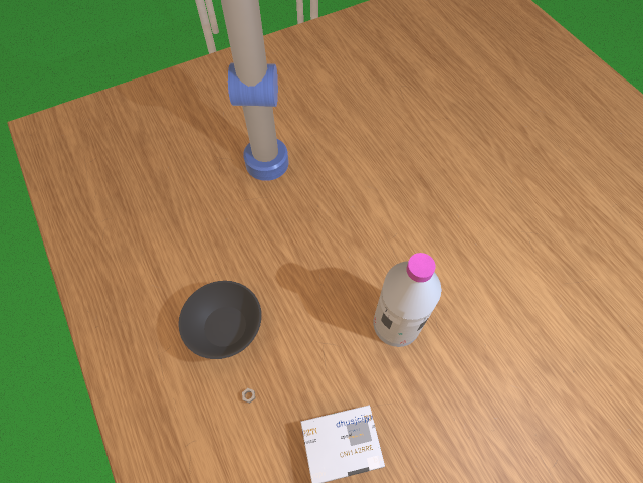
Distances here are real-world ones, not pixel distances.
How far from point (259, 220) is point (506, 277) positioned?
403mm

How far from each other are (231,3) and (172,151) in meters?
0.361

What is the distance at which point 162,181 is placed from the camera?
31.41 inches

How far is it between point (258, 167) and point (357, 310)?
0.943ft

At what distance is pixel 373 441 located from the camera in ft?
1.872

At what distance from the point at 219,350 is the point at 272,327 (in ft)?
0.263

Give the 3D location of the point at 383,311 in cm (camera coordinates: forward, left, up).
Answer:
(58.5, -7.9, -8.9)

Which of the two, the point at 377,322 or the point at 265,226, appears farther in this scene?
the point at 265,226

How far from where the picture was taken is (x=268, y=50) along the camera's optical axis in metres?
0.957

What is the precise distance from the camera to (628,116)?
2.855ft

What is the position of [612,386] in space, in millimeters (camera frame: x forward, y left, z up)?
(627, -405, -202)

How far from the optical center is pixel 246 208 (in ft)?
2.528

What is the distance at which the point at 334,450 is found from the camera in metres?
0.566

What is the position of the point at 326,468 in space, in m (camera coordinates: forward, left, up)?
(0.557, -0.005, -0.274)

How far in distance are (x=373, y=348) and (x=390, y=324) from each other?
80 millimetres

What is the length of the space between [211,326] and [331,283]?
0.186m

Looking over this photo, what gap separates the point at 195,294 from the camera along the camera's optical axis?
0.657 m

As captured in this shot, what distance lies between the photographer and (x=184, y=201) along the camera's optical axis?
0.778 m

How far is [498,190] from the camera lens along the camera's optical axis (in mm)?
787

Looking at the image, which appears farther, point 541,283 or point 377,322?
point 541,283
